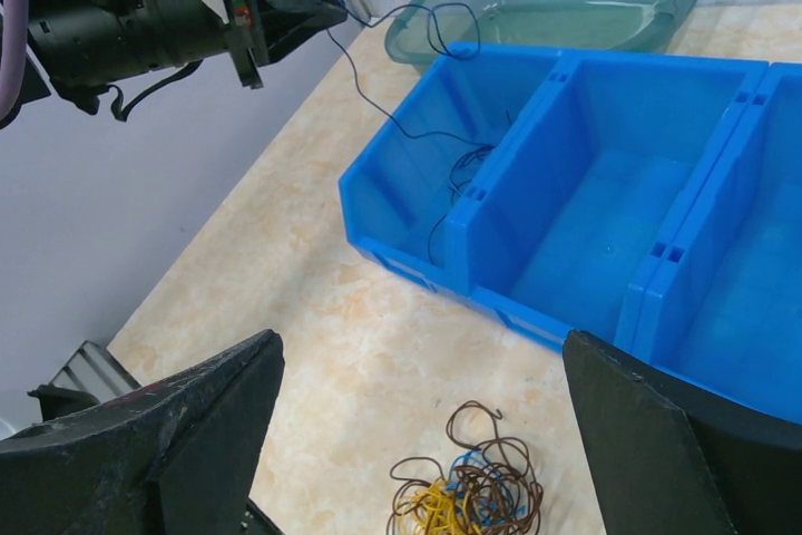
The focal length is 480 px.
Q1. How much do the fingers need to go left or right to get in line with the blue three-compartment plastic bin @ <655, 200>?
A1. Probably 20.6 cm to the right.

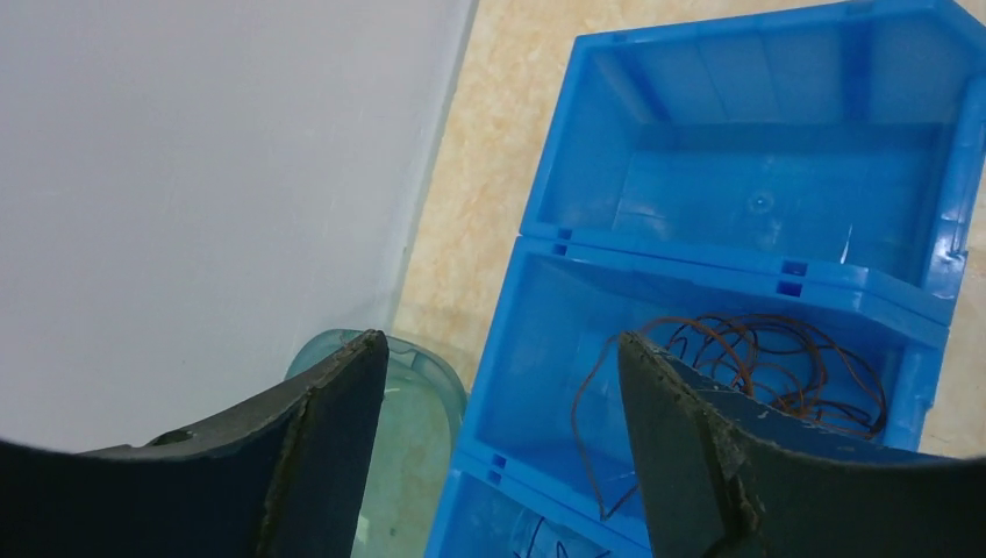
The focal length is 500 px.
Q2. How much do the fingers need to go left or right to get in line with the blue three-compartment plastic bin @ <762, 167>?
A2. Probably 19.4 cm to the right.

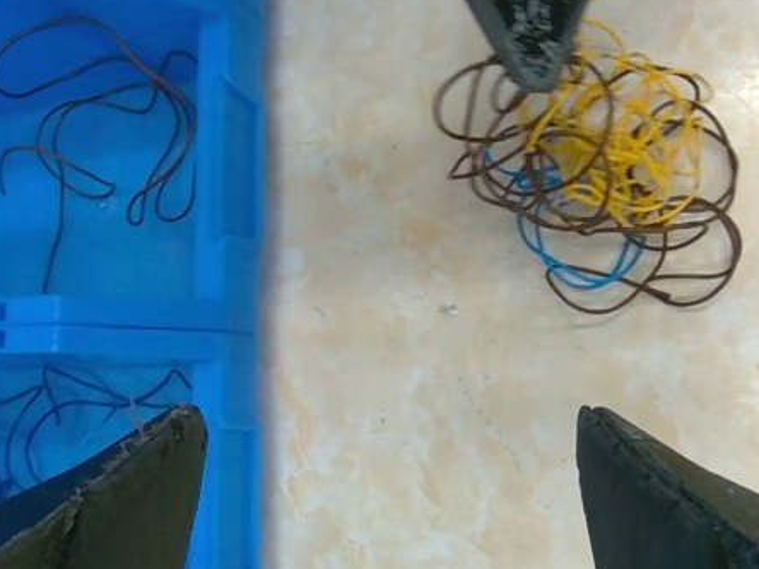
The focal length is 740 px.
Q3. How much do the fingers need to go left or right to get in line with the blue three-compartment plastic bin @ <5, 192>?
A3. Probably 22.9 cm to the left.

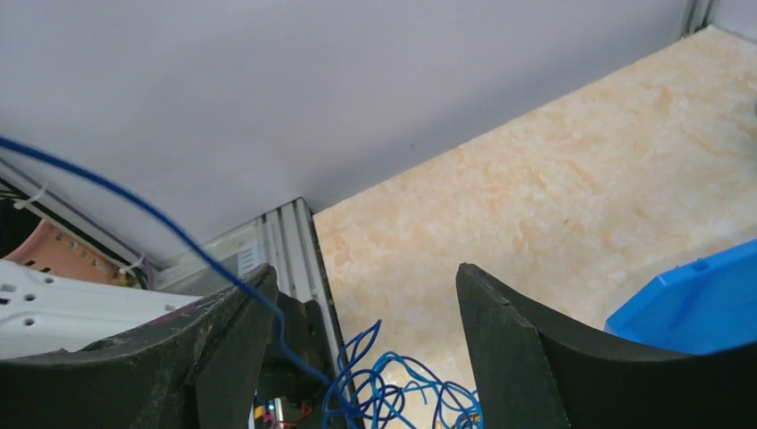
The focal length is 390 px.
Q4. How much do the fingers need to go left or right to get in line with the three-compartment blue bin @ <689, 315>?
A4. Probably 29.1 cm to the right.

